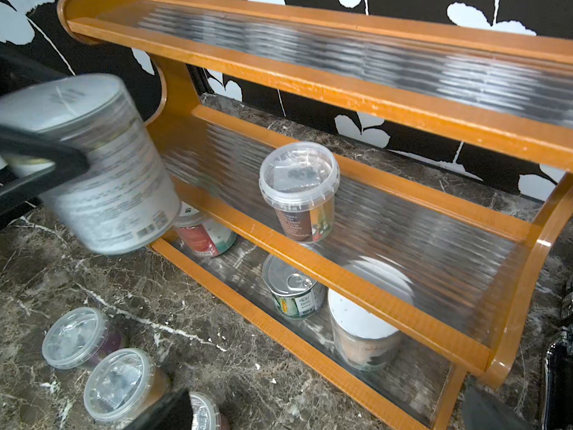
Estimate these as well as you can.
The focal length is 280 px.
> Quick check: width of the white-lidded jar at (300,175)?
roughly 6.0 centimeters
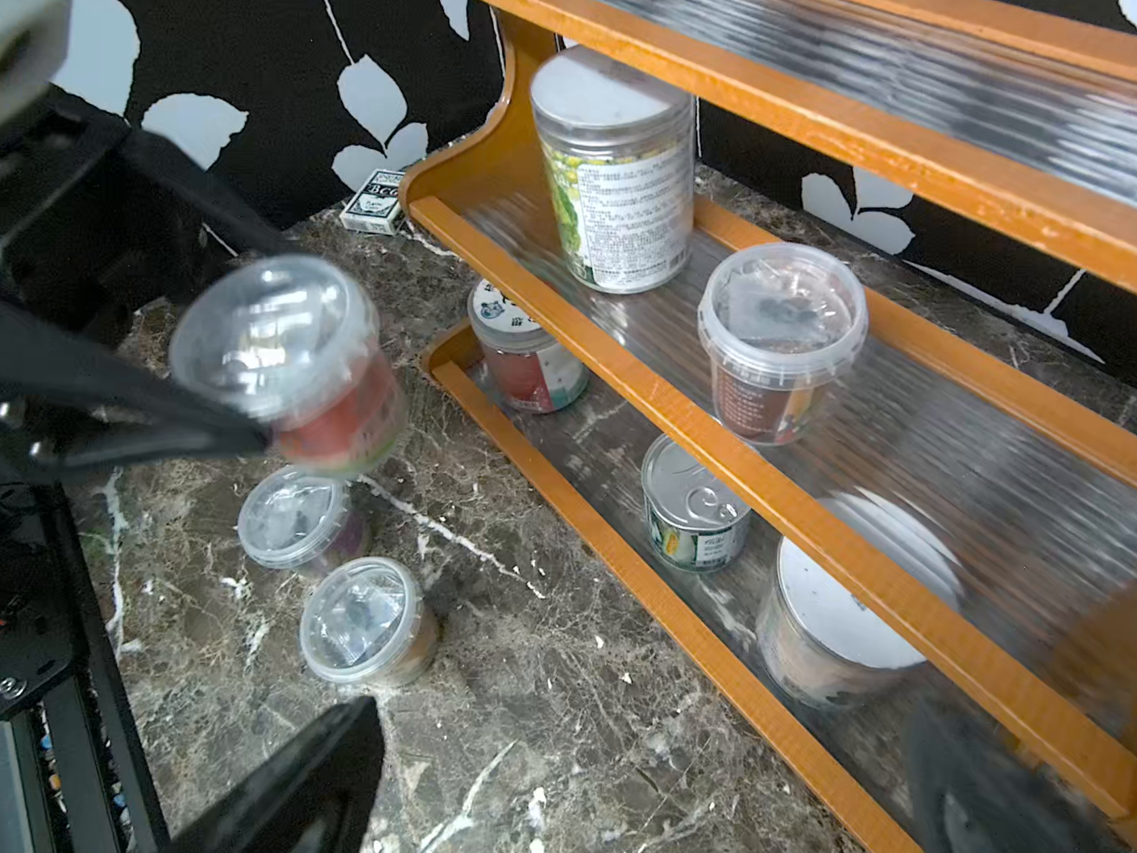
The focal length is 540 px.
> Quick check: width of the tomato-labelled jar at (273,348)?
roughly 5.8 centimeters
